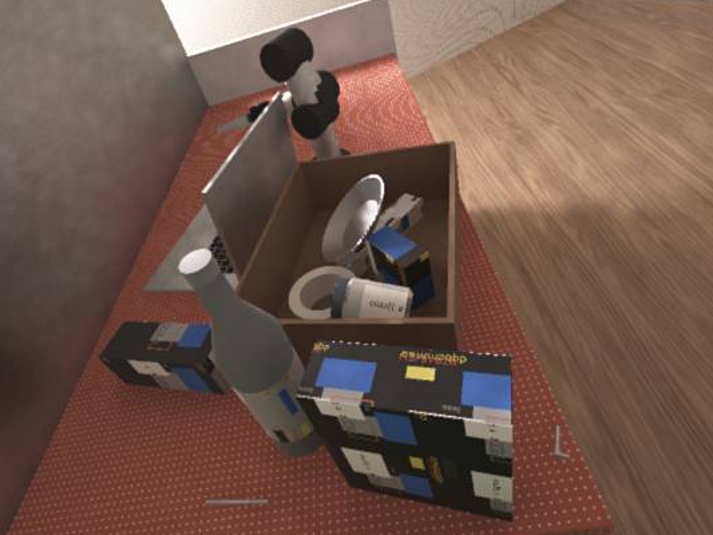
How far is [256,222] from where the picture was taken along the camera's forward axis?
2.589 feet

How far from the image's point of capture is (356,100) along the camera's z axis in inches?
50.84

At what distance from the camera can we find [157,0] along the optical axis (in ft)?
4.353

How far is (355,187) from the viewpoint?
0.764 m

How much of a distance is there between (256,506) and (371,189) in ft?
1.597

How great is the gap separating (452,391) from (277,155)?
0.654 m

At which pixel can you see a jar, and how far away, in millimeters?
[369,300], 567 millimeters

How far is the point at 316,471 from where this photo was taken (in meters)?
0.524

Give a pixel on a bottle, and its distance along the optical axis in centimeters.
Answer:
[253,356], 41.3 centimeters

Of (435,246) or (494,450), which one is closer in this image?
(494,450)

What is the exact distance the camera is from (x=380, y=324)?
50.8cm

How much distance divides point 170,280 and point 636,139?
6.978ft

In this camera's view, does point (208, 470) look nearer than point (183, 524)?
No

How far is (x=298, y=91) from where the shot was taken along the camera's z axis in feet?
2.843

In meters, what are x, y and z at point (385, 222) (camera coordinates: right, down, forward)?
(0.052, -0.080, 0.769)

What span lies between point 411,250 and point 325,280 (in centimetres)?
15.9

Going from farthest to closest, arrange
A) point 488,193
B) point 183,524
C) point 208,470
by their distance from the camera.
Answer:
point 488,193
point 208,470
point 183,524

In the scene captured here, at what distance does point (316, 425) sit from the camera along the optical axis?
402mm

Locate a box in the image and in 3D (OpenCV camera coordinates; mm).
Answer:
(165, 356), at (-272, 126, 609)

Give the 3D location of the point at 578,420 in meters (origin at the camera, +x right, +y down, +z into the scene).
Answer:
(0.596, 0.410, 1.217)
